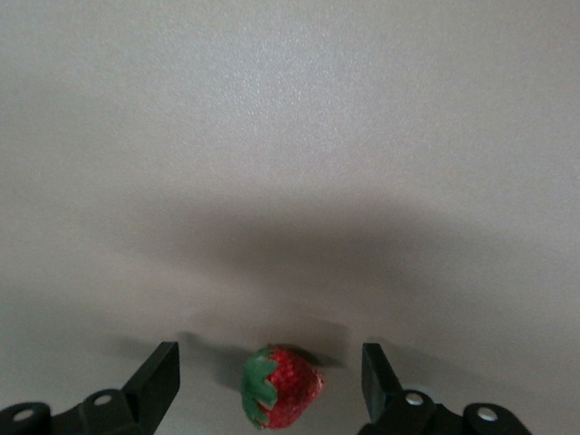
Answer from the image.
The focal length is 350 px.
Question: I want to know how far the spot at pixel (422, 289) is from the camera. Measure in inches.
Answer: 5.9 inches.

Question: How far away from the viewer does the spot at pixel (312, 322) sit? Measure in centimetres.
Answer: 15.5 centimetres.

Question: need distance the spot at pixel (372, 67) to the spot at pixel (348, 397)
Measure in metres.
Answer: 0.143 metres.

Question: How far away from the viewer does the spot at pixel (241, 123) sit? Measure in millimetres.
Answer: 142 millimetres.

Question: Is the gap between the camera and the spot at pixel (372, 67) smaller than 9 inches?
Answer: Yes.

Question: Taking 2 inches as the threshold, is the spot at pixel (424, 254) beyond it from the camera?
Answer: Yes.

